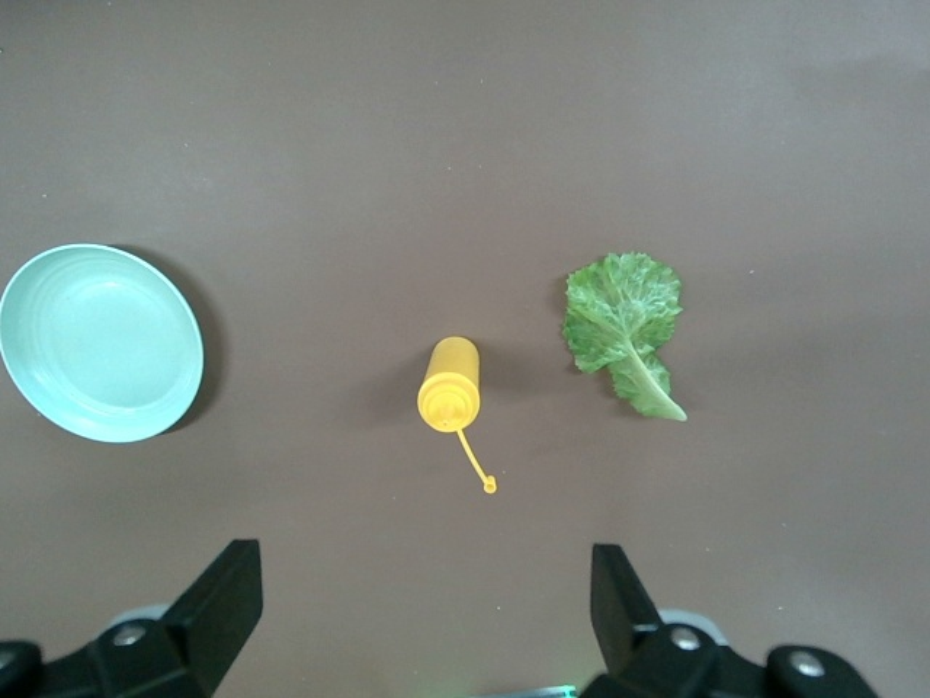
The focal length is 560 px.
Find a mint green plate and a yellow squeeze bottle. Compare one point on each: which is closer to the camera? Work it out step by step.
Mint green plate: pixel (102, 348), depth ≈ 56.1 cm
Yellow squeeze bottle: pixel (451, 399), depth ≈ 41.5 cm
Comparison: 41.5 < 56.1
Closer: yellow squeeze bottle
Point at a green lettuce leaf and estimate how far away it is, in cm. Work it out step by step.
Position in the image: (625, 306)
Opposite edges: (619, 256), (625, 397)
Size in pixels = √((625 - 619)² + (397 - 256)²) = 141 px
True size ≈ 13.6 cm
Depth = focal length · true size / size in pixels = 560 · 13.6 / 141 = 54.0 cm
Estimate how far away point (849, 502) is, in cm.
59.5
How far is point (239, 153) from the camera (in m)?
0.514
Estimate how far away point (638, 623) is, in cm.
11.3
